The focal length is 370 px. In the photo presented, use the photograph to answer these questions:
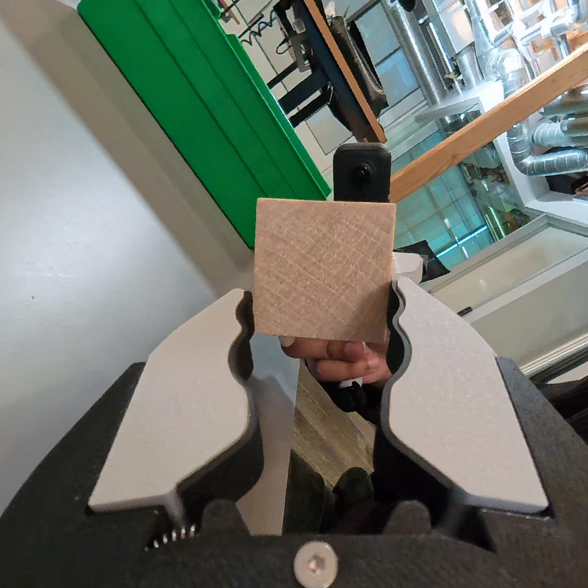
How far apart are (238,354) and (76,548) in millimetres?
52

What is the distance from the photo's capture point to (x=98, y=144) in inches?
10.56

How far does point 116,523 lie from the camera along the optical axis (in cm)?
5.9

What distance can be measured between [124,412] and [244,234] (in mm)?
345

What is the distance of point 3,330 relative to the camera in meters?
0.137

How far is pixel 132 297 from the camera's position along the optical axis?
206mm

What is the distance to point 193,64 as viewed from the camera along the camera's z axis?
362 mm

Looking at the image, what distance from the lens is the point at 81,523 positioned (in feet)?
0.194

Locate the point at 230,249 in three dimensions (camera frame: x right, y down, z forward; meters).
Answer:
(-0.061, -0.042, 0.370)

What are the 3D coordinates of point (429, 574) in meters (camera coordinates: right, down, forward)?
(0.018, 0.037, 0.045)

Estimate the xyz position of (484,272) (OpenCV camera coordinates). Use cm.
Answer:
(201.1, -21.3, 372.6)

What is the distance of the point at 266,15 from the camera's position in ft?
15.173

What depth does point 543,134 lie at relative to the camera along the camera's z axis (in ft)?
11.073

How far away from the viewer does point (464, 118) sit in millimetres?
4792
